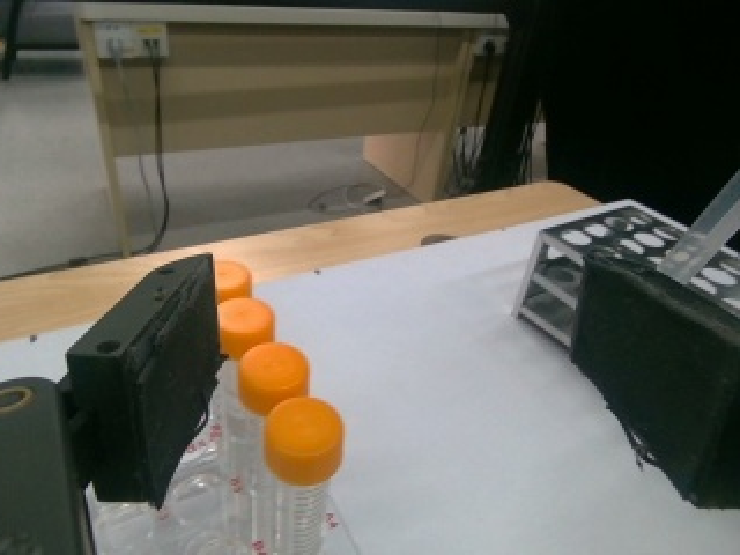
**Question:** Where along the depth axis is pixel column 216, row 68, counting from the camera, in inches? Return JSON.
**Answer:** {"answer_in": 53.5}

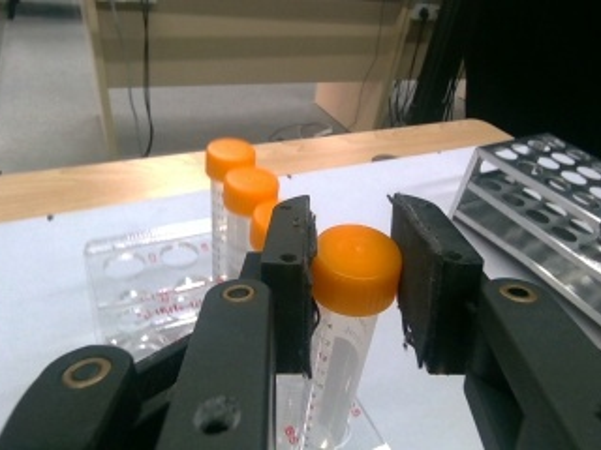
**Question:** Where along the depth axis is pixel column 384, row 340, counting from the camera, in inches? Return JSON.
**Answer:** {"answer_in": 10.0}

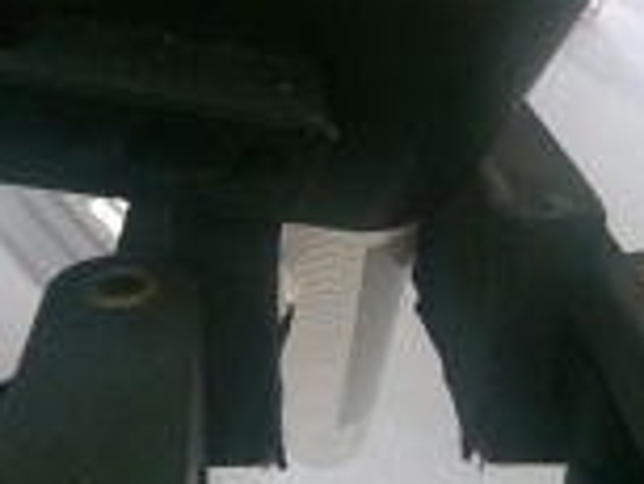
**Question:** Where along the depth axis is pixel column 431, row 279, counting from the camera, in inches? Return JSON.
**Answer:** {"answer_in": 3.7}

